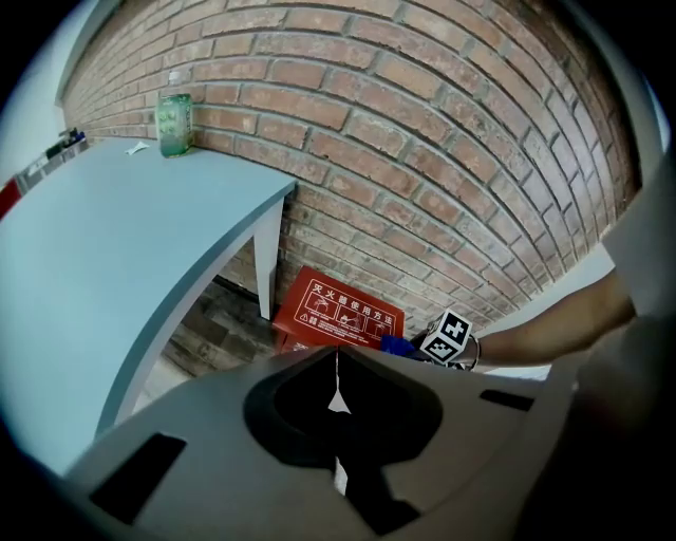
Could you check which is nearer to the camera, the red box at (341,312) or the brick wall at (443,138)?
I'd say the brick wall.
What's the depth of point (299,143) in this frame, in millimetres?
Estimated at 274 mm.
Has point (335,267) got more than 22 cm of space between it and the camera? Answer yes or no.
yes
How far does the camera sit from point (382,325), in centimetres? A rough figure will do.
Close to 45 cm.
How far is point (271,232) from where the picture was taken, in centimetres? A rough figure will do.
It's roughly 38 cm from the lens.
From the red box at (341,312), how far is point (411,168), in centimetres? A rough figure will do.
It's about 38 cm.
